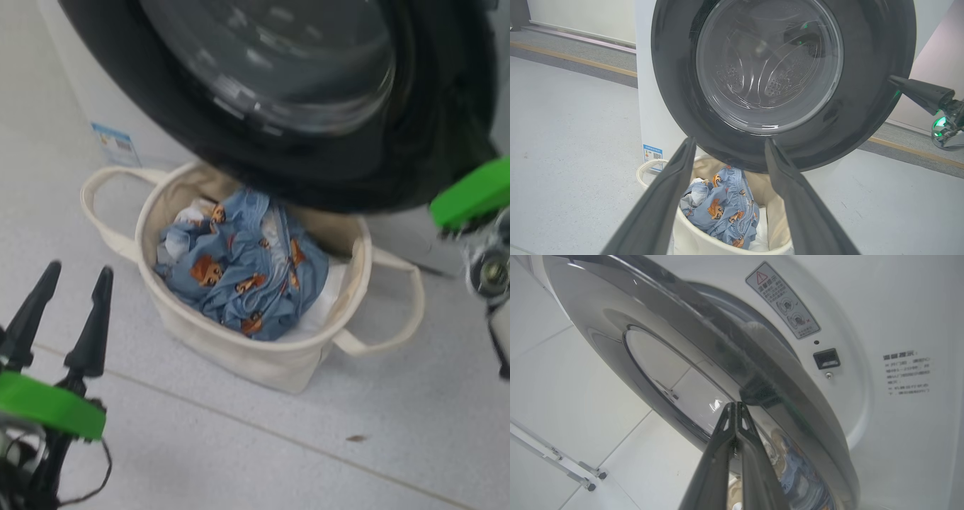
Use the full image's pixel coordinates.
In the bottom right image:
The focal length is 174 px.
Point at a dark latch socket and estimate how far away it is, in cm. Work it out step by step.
Location: (826, 359)
Edges: (816, 362), (838, 356)
Apparent span = sqrt((838 - 816)^2 + (362 - 356)^2) = 23 px
True span ≈ 2.2 cm
Distance = focal length * true span / apparent span = 174 * 2.2 / 23 = 16.6 cm
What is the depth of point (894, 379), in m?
0.150
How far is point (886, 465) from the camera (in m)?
0.221
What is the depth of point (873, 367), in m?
0.153
